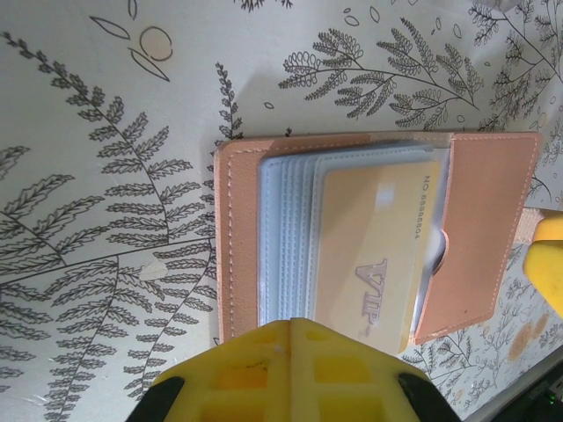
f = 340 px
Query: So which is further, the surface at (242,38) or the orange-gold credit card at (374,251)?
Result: orange-gold credit card at (374,251)
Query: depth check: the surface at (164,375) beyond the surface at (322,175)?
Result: no
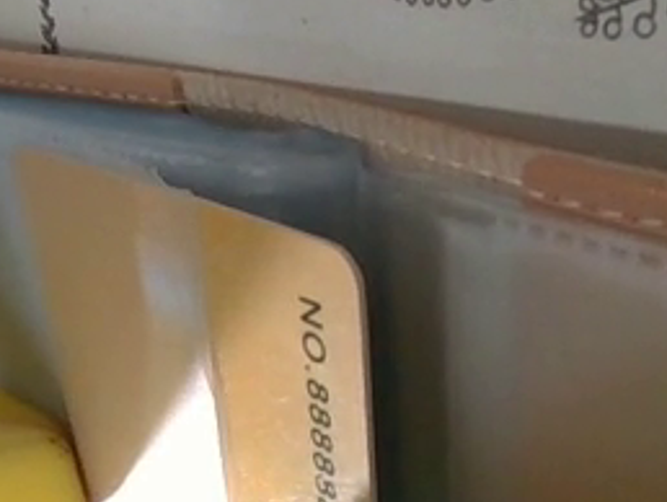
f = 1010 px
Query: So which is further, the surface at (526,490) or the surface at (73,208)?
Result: surface at (73,208)
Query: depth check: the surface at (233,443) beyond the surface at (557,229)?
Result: yes
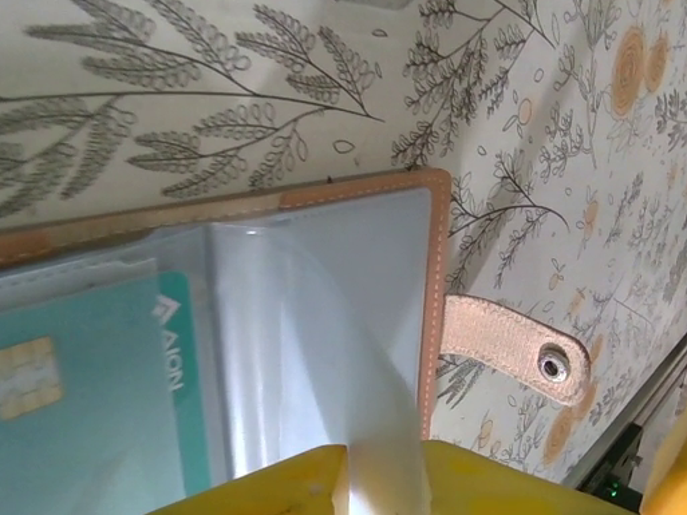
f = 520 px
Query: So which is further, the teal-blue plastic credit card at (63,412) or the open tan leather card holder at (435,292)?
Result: open tan leather card holder
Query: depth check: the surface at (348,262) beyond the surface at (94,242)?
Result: yes
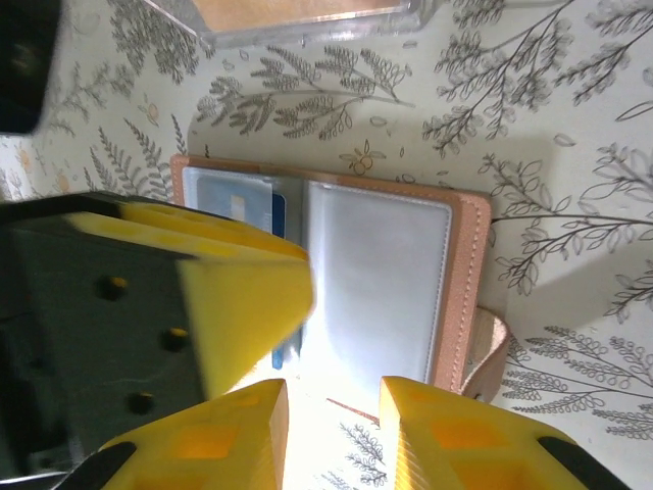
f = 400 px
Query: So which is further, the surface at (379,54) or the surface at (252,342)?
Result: surface at (379,54)
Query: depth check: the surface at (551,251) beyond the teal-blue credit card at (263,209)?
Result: no
